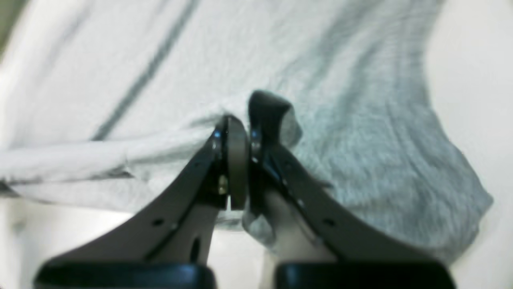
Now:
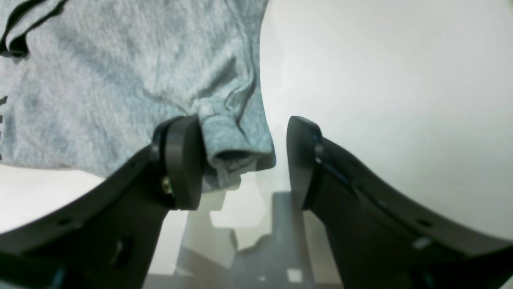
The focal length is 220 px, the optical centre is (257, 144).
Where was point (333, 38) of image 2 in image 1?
[465, 67]
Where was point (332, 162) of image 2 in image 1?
on the gripper
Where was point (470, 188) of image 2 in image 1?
out of view
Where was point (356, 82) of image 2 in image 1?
[494, 100]
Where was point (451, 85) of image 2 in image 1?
out of view
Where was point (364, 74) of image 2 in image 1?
[501, 93]
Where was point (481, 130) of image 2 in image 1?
out of view
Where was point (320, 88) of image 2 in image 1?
[460, 106]
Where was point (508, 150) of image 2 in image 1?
out of view
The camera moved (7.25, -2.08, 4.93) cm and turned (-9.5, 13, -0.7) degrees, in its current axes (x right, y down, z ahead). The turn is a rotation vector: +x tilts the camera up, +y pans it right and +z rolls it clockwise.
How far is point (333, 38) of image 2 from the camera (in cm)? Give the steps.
In image 1: (465, 67)
Lens distortion: small
Without the rotation = (465, 67) rotated by (9.5, -13, 0.7) degrees = (397, 42)
Shift in x = 397 - 333 = 64 px
Pixels from centre = 397 - 257 = 140 px
Depth = (focal length * move right - pixels from centre * move ahead) / shift = (220 * 7.25 - 140 * 4.93) / 64 = (1595 - 690.2) / 64 = 904.8 / 64 = 14.1 cm
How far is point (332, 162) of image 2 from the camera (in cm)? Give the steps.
In image 1: it moves with the camera, so can't triangulate
Estimated depth ≈ 7.6 cm
